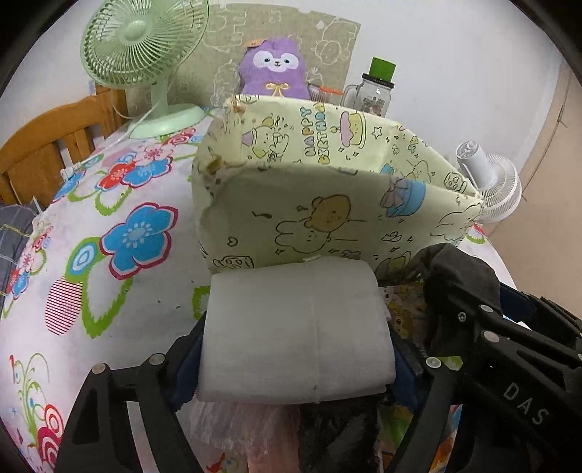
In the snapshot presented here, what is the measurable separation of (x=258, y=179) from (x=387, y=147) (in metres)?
0.213

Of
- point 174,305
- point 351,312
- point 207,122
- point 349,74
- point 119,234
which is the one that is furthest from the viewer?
point 349,74

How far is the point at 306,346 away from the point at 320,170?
0.071m

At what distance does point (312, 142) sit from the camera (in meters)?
0.214

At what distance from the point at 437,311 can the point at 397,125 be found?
0.212 meters

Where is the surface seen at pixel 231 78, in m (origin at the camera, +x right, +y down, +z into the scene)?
(-0.145, -0.413, 0.388)

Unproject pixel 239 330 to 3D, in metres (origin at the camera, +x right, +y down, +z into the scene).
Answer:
(-0.023, 0.032, 0.089)

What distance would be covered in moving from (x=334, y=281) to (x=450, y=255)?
78 millimetres

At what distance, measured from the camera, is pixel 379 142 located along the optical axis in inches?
8.70

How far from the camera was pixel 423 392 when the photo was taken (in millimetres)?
59

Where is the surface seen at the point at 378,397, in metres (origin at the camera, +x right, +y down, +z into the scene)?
(0.042, 0.070, 0.089)

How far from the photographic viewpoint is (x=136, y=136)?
29.9 centimetres

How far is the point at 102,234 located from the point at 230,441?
0.706ft

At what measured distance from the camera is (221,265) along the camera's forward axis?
124mm

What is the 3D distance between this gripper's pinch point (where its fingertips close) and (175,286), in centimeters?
9.1

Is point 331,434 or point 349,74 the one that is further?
point 349,74

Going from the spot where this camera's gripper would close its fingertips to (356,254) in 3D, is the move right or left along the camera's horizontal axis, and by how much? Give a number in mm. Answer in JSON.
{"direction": "right", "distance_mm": 39}

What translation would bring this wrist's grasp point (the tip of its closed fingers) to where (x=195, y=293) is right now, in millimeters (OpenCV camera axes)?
(-71, -7, 20)

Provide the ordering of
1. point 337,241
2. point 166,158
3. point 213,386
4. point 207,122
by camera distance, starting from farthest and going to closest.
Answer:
point 207,122
point 166,158
point 337,241
point 213,386

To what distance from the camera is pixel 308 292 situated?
10.3cm

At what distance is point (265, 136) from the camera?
203mm

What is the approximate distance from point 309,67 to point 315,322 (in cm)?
56.5

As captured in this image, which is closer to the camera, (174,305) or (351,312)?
(351,312)

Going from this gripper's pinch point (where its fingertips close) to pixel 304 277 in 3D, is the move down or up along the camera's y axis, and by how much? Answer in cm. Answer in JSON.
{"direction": "up", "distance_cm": 2.4}

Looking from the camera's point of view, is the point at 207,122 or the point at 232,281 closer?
the point at 232,281

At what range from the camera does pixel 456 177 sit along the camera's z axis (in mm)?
143

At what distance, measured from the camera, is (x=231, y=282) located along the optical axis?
0.353 feet
